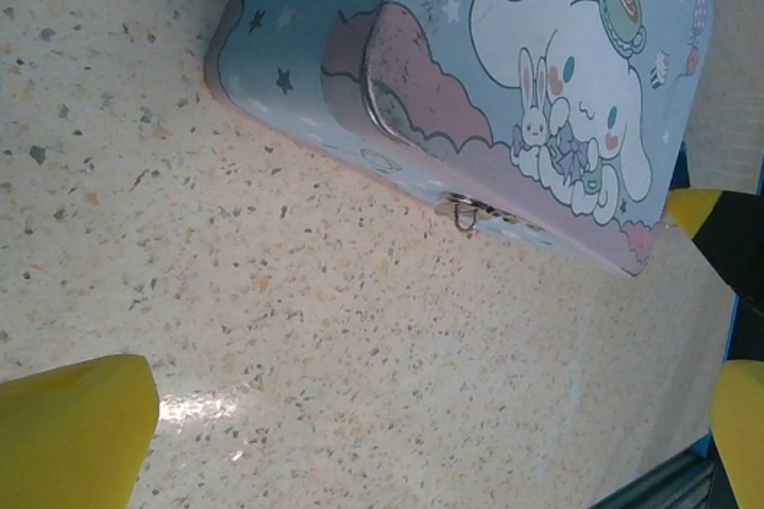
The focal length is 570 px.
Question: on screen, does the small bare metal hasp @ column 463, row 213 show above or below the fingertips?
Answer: In the picture, the small bare metal hasp @ column 463, row 213 is above the fingertips.

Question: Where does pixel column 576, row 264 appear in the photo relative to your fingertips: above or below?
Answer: In the photo, pixel column 576, row 264 is above the fingertips.

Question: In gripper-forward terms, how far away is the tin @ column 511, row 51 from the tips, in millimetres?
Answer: Still 77 mm.

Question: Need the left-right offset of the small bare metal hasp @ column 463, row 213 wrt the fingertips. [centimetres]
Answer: Best guess: 1 cm to the right.

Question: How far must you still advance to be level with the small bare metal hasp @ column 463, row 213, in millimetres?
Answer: Approximately 102 mm.

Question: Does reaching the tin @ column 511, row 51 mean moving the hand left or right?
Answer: That's right.

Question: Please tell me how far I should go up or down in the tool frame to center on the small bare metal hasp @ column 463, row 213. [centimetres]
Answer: Go 3 cm down.

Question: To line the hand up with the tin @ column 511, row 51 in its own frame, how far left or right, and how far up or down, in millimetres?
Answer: It's 20 mm to the right and 37 mm up in the gripper's frame.

